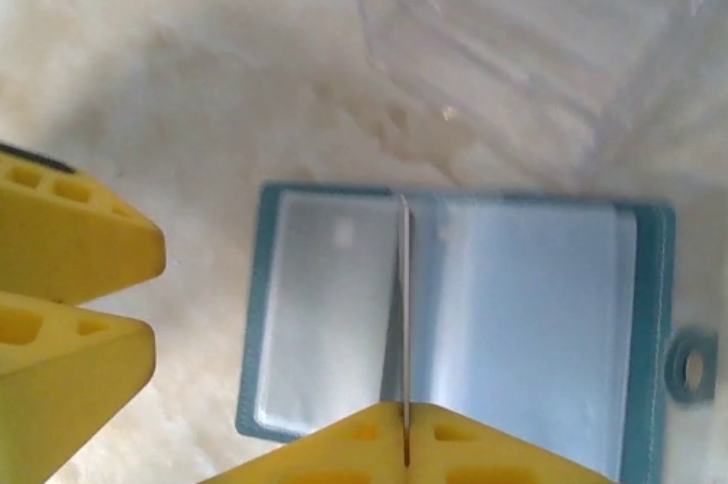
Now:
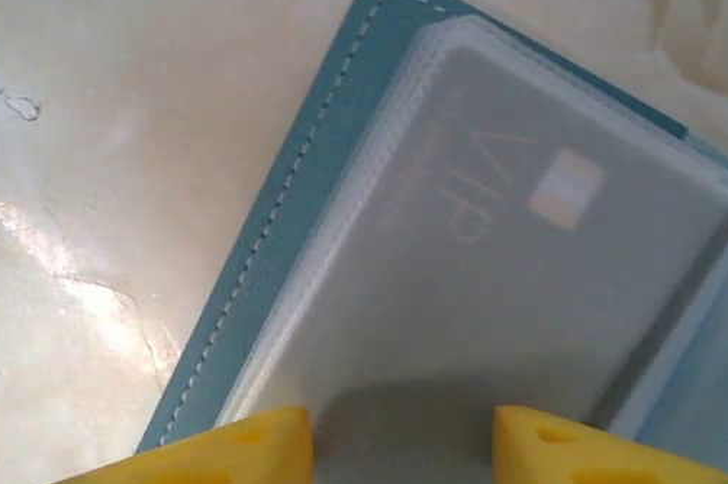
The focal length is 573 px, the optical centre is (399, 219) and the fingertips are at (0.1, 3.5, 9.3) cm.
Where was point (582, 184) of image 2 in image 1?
[347, 228]
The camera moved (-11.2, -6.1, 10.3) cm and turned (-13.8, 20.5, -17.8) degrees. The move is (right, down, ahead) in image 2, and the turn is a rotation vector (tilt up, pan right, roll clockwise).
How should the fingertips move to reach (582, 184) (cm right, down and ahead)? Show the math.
Match in image 1: (347, 228)
Lens distortion: small
Without the rotation = (347, 228) rotated by (13.8, -20.5, 17.8) degrees = (144, 28)
Disparity in x = 144 - 582 = -438 px
Pixels from centre = 144 - 399 = -255 px
Depth = (focal length × move right - pixels from centre × move ahead) / disparity = (573 × (-11.2) - (-255) × 10.3) / (-438) = (-6417.6 - (-2626.5)) / (-438) = -3791.1 / (-438) = 8.7 cm
Right of the camera = (x - centre x) × depth / focal length = (582 - 399) × 8.7 / 573 = 2.8 cm
Down from the camera = (y - centre y) × depth / focal length = (184 - 219) × 8.7 / 573 = -0.5 cm
From the fingertips = (right, down, depth) - fingertips = (2.8, -0.5, 8.7) - (0.1, 3.5, 9.3) = (2.7, -4.0, -0.6) cm
Would closing now pinch that exact spot? no
